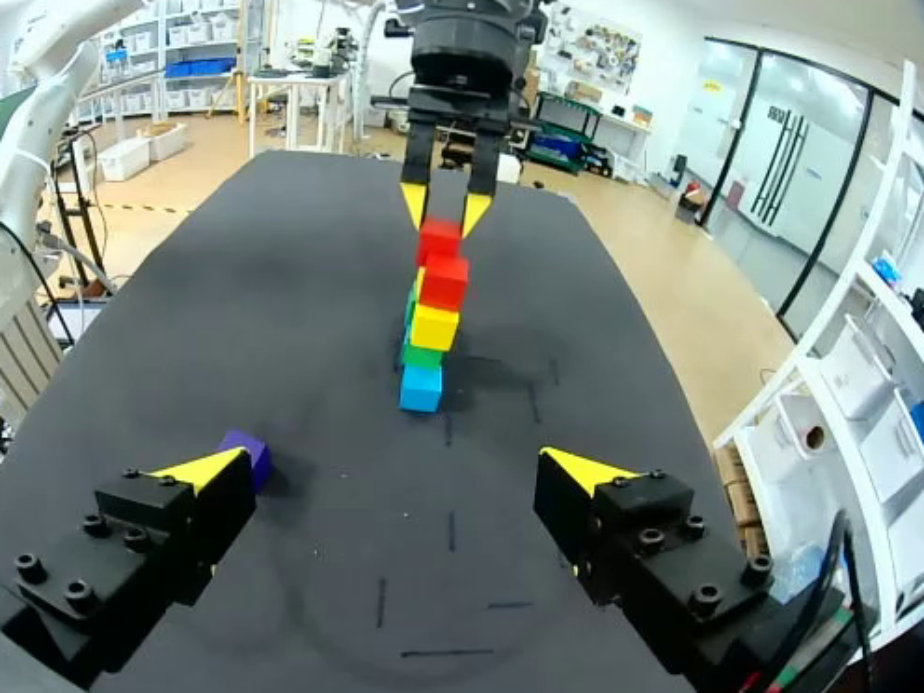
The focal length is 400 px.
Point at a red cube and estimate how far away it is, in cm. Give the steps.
Location: (444, 287)
Opposite edges: (440, 307), (450, 258)
Span in pixels = √((450 - 440)² + (307 - 258)²) = 50 px
Actual span ≈ 3.6 cm
Depth = focal length × actual span / span in pixels = 400 × 3.6 / 50 = 28.8 cm
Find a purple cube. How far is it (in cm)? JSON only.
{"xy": [261, 449], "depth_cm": 24.0}
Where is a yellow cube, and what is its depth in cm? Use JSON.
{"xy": [436, 325], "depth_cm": 28.8}
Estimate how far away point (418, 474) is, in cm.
27.9
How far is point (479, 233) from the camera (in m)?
0.588
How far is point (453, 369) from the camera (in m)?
0.367
